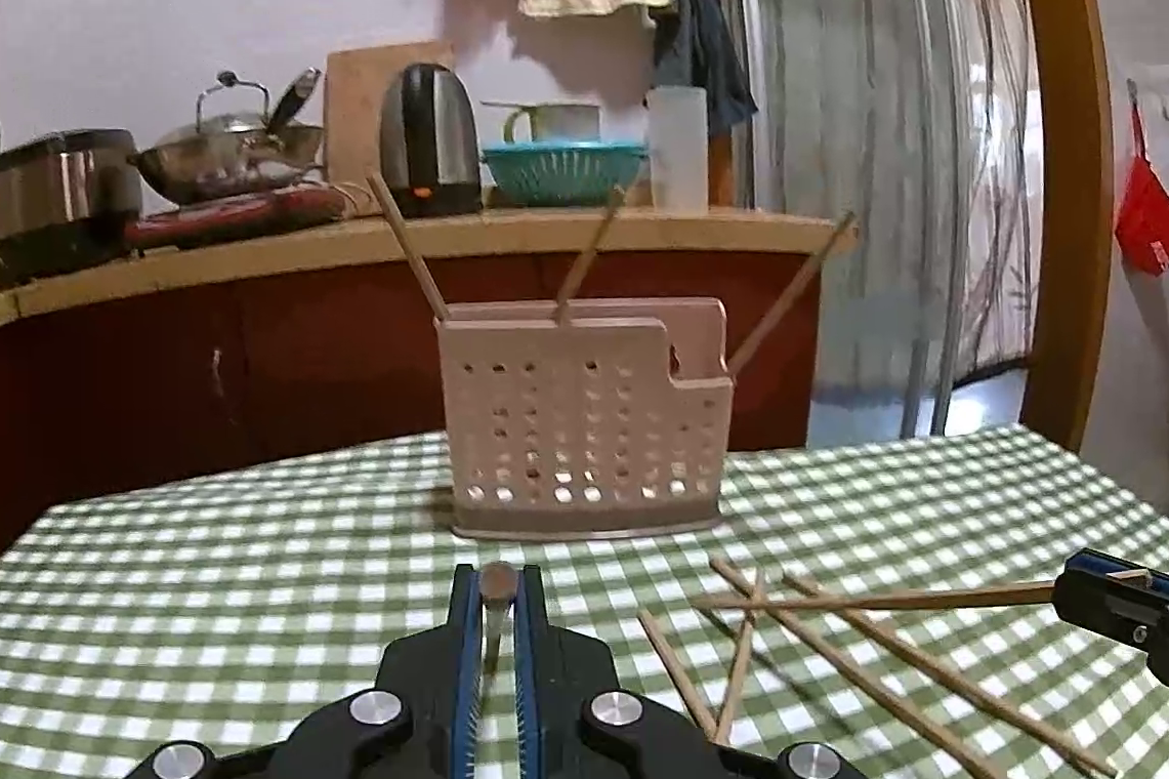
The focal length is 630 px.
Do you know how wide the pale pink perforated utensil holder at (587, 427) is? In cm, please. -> Approx. 17.9 centimetres
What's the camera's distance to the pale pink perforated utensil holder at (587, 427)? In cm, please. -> Approx. 38.2 centimetres
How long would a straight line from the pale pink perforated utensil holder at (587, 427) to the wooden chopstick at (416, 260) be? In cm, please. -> Approx. 14.2 centimetres
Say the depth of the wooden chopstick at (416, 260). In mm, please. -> Approx. 345 millimetres
